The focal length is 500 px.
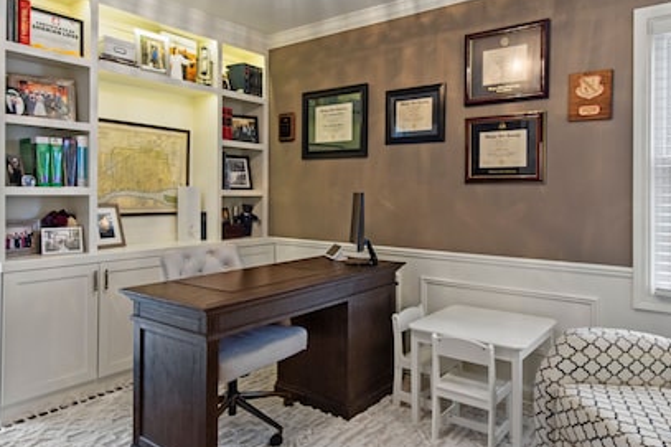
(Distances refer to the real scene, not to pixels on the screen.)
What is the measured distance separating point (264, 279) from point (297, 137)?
6.02ft

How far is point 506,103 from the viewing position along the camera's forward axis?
3142mm

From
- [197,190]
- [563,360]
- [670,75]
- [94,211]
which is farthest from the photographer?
[197,190]

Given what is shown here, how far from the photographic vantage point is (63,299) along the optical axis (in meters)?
3.08

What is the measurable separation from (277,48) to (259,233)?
1.64m

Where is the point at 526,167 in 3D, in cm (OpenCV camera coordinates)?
(117, -35, 307)

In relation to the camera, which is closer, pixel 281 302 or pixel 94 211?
pixel 281 302

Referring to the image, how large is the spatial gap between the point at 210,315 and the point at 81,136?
72.2 inches

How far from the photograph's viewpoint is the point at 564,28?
289cm

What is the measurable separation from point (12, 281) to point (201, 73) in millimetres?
1984

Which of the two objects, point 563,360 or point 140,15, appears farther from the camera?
point 140,15

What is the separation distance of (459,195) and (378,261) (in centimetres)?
70

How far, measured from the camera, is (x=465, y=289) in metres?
3.36

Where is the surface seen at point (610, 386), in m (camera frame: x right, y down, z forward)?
(1.14, 0.67, 2.13)

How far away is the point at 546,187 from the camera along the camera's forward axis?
3.02 metres

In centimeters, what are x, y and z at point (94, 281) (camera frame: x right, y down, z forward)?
(-152, 36, 322)

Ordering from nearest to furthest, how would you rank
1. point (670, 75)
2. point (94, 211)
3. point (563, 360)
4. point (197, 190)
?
1. point (563, 360)
2. point (670, 75)
3. point (94, 211)
4. point (197, 190)

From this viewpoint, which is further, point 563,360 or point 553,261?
point 553,261

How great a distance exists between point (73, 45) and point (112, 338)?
1892 mm

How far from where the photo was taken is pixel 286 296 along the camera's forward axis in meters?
2.53

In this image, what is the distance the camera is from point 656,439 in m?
1.71

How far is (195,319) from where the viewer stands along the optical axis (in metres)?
2.14

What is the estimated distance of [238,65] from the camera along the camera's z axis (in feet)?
13.9
